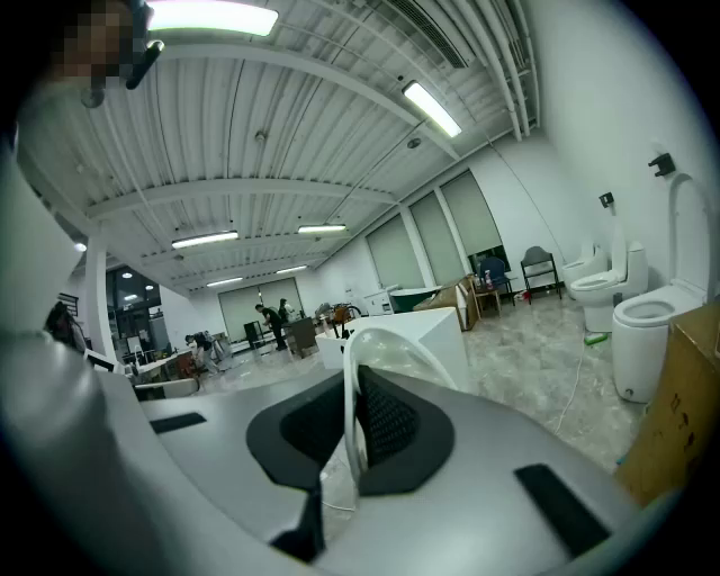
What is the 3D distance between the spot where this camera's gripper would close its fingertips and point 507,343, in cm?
202.0

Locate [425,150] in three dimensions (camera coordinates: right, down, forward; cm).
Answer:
(116.7, -244.6, 245.1)

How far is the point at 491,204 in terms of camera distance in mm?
2530

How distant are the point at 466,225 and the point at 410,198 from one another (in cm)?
151.5

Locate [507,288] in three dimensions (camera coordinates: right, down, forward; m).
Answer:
(2.704, 0.034, 2.548)

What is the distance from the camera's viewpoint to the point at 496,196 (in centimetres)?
241.0

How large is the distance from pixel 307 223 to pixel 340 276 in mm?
2042

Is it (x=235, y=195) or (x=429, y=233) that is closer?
(x=235, y=195)

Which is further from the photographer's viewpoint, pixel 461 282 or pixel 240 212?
pixel 240 212

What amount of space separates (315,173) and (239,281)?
4321 mm

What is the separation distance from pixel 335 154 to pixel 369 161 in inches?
25.85

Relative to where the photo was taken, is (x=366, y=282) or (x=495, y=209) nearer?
(x=495, y=209)

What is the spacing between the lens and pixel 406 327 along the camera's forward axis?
4.094 ft

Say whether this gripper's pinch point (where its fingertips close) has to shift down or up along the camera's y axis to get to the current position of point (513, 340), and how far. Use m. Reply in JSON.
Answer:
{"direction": "down", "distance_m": 0.501}

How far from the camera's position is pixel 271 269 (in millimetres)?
5078

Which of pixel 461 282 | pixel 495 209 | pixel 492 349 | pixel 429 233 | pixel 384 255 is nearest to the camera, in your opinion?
pixel 492 349

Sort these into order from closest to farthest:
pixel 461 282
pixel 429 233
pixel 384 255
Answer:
pixel 461 282, pixel 429 233, pixel 384 255

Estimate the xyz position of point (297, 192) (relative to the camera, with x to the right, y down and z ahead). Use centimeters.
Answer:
(-102.9, -153.3, 248.0)

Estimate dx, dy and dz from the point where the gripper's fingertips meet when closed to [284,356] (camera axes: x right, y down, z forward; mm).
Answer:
(-1909, 1687, 3772)

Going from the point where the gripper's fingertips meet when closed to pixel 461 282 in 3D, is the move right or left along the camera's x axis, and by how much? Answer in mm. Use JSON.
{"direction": "right", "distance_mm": 1404}

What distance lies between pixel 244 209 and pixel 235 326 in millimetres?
3877

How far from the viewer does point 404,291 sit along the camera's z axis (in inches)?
162.29

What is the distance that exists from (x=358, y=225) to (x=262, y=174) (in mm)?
3328

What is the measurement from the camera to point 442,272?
12.332ft

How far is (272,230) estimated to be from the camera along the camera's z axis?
3.698 m

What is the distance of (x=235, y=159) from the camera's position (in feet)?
5.163

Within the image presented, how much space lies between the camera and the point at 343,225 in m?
4.087
